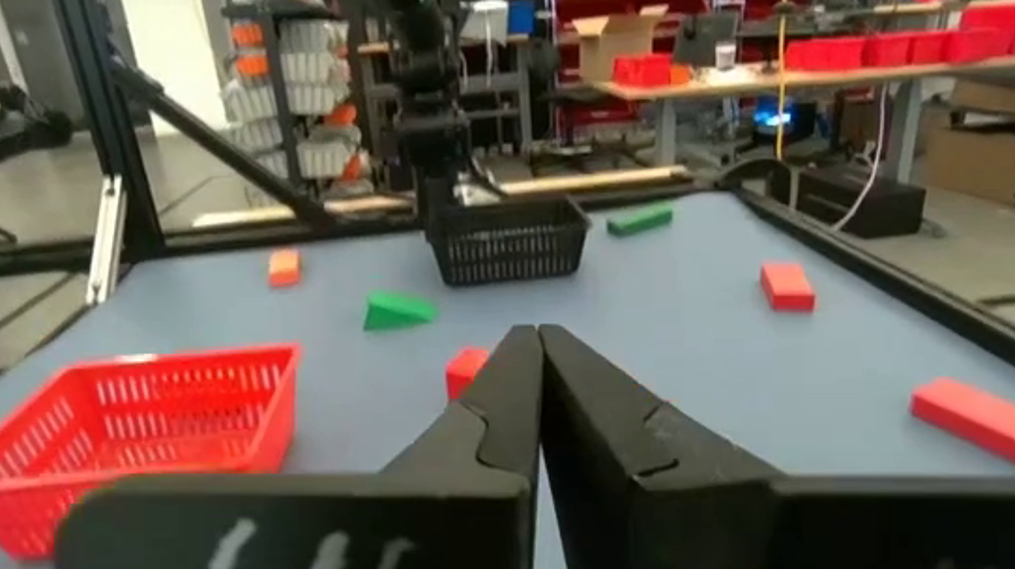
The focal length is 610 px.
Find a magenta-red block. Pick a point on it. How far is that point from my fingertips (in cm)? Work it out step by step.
Where the fingertips would meet: at (534, 347), depth ≈ 10.9 cm
Magenta-red block: at (456, 369), depth ≈ 38.3 cm
Ahead = object depth - fingertip depth = 38.3 - 10.9 = 27.4 cm
Right of the fingertips ≈ -2.3 cm
Down from the fingertips ≈ 6.0 cm
Straight-line distance = √(ahead² + right² + down²) = √(27.4² + (-2.3)² + 6.0²) = 28.1 cm
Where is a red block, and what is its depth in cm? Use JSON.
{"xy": [954, 407], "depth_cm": 32.6}
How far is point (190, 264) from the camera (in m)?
0.672
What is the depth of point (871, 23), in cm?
321.4
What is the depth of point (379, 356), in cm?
45.7
